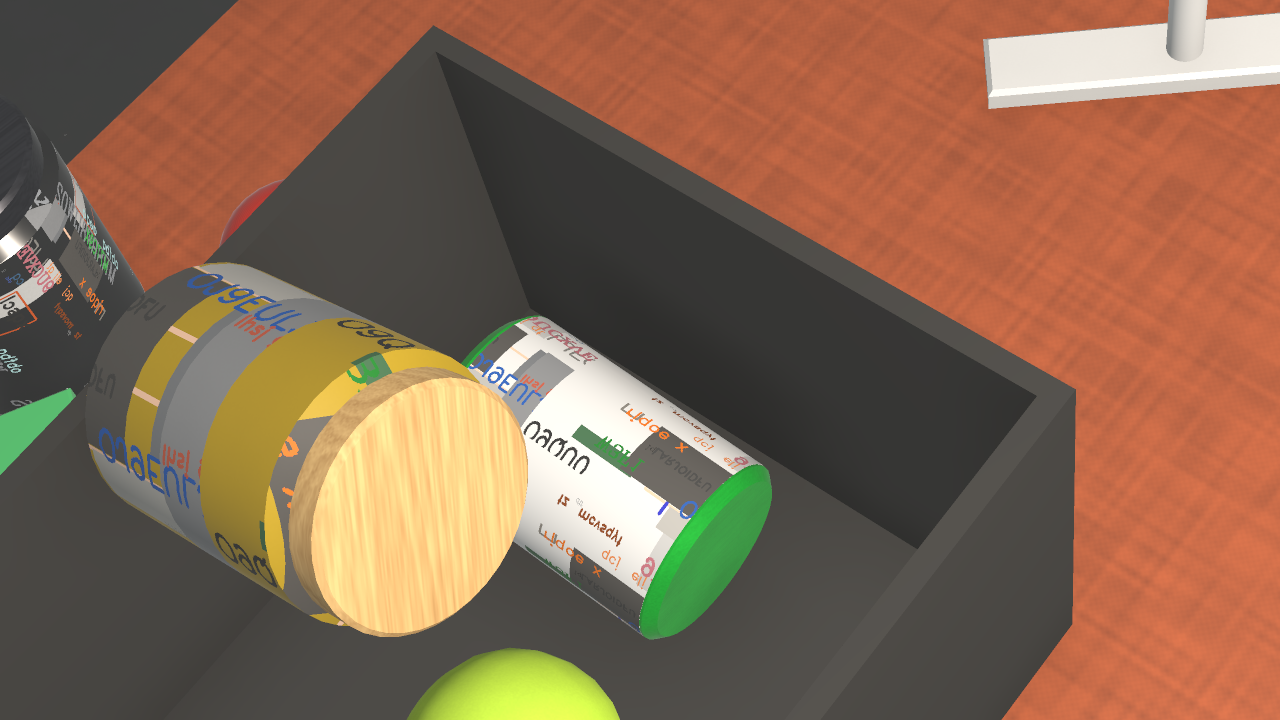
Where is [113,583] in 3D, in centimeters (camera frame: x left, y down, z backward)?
(18.1, 7.7, -79.0)

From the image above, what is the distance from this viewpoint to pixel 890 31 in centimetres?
97.5

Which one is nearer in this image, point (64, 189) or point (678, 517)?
point (678, 517)

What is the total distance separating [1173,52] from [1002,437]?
0.273 meters

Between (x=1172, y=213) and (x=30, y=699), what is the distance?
46.9cm

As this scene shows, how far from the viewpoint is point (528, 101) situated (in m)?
0.769

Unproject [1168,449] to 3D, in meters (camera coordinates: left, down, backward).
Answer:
(-0.196, 0.033, -0.856)

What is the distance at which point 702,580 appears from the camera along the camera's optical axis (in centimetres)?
81.8

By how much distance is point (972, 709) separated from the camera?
30.39 inches

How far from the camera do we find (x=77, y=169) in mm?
1005

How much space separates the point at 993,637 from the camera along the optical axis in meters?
0.747

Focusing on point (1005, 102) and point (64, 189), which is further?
point (1005, 102)

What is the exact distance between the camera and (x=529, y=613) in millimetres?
858

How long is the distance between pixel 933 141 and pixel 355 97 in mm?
252

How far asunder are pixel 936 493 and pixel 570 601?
0.493ft

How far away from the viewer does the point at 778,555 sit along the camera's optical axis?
33.65 inches

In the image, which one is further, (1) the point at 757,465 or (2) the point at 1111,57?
(2) the point at 1111,57
